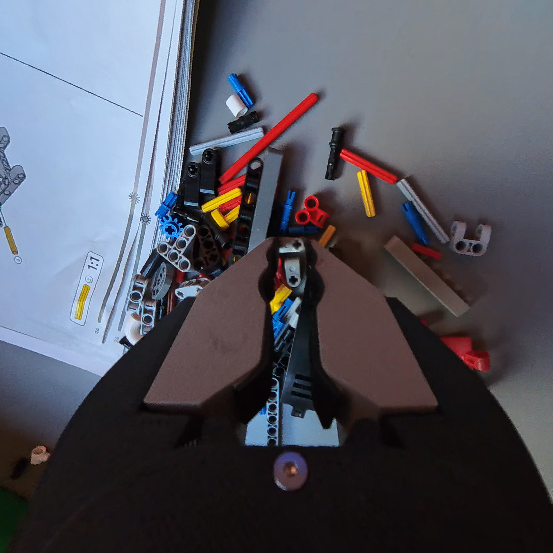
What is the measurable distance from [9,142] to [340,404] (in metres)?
0.209

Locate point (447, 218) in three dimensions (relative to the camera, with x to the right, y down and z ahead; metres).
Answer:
(0.089, -0.030, 0.142)

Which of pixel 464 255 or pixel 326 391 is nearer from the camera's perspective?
pixel 326 391

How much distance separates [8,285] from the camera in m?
0.187

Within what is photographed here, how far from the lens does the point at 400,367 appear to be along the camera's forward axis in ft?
0.233

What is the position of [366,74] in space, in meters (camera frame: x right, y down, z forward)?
(0.044, -0.097, 0.133)

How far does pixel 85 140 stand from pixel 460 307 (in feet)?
0.697

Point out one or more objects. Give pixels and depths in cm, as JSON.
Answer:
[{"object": "small light-grey plastic connector", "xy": [293, 262], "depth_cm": 15.2}]

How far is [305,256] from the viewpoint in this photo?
15.3 centimetres

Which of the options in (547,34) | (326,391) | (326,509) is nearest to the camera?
(326,509)

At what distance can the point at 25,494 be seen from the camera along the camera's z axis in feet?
0.748

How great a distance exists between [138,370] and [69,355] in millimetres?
156

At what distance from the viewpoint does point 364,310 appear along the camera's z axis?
0.289 ft

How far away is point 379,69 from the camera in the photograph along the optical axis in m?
0.132

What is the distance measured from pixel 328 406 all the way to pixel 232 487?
0.104 ft

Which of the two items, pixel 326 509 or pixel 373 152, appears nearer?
pixel 326 509

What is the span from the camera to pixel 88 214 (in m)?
0.168

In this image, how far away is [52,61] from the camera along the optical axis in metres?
0.142
